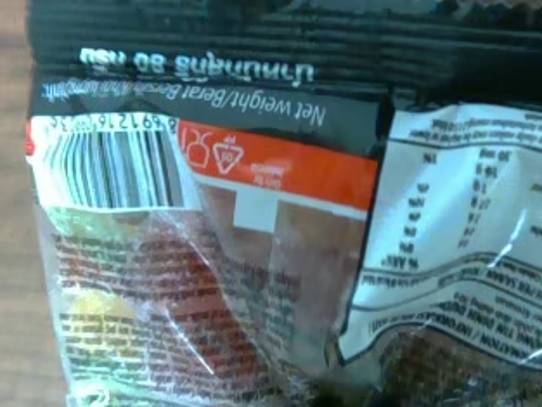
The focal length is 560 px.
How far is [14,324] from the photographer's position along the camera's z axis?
0.411ft

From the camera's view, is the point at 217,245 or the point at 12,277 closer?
the point at 217,245

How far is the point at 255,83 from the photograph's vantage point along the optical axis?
85mm

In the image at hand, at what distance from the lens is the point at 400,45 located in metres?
0.081

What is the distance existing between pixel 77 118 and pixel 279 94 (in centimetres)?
3.2

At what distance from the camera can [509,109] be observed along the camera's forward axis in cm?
7.6

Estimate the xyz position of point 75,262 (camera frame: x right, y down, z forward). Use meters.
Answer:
(-0.031, 0.009, 0.094)

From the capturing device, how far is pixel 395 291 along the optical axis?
0.262ft

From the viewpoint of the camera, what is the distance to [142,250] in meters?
0.090

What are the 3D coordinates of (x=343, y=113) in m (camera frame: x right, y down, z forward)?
(0.011, -0.013, 0.081)

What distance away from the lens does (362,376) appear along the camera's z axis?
0.272ft

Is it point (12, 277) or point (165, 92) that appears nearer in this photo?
point (165, 92)

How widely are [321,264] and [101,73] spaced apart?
4.6 centimetres

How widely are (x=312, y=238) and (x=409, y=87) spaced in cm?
2.6

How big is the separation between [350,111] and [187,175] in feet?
0.085

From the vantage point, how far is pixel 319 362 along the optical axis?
83 millimetres

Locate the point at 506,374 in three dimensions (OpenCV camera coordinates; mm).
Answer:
(38, 28, 86)

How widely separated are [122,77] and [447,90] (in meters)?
0.050

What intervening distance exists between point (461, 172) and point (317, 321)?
30mm

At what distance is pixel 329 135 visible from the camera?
0.265ft

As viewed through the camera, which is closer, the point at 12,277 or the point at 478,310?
the point at 478,310
